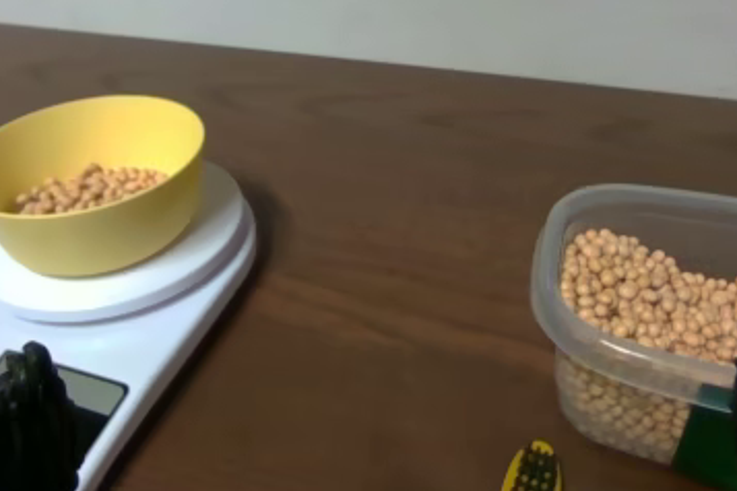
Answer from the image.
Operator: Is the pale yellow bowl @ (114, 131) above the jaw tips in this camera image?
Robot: yes
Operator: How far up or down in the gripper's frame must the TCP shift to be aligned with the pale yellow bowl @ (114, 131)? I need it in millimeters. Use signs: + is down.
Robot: 73
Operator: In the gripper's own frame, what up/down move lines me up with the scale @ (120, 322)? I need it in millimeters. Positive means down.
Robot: 130
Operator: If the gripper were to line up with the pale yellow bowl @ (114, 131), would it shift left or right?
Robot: left
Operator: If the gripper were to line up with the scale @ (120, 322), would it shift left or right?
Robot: left
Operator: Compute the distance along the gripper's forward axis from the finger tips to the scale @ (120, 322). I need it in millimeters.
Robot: 184
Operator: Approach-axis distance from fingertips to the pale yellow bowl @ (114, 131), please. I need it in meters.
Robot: 0.285
